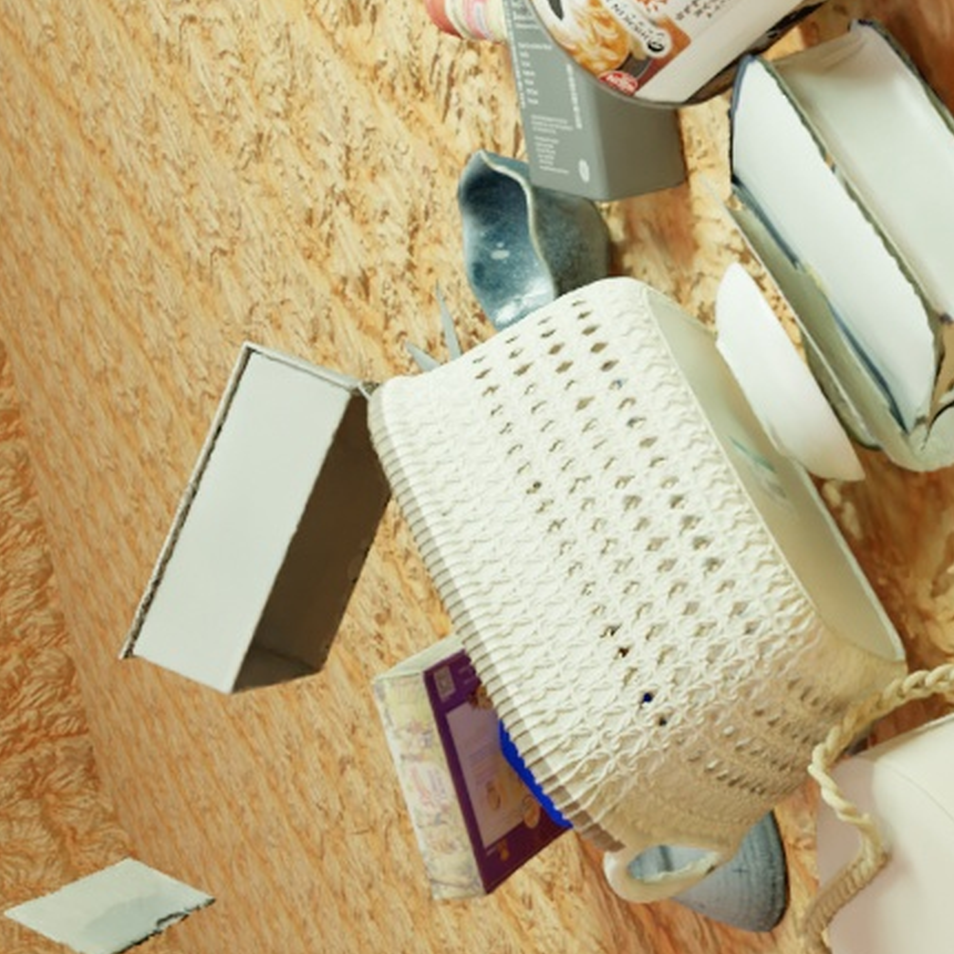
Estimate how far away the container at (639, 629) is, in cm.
86.4
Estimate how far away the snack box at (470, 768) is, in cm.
127.7
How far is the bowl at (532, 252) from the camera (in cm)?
105.4
